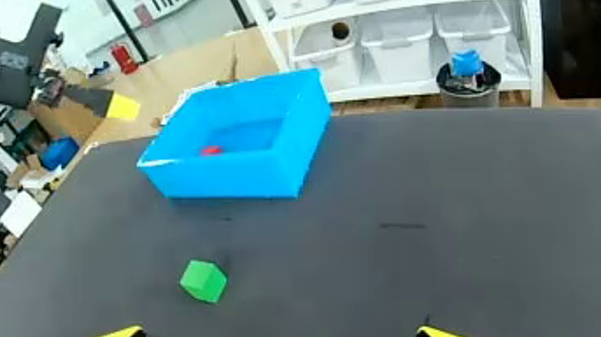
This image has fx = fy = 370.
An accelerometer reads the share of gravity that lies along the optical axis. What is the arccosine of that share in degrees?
53°
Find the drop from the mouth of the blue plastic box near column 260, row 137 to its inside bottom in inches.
3 inches
